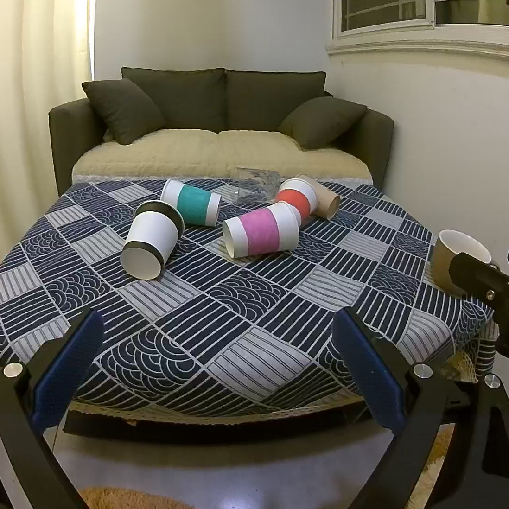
With a horizontal ruler's zero at the left edge of the photo, which has the larger reading, the black-banded paper cup at pixel 157,225 or the tan mug?
=> the tan mug
If the centre marker had to be moved to sit on the tan mug, should the marker go left or right?
=> right
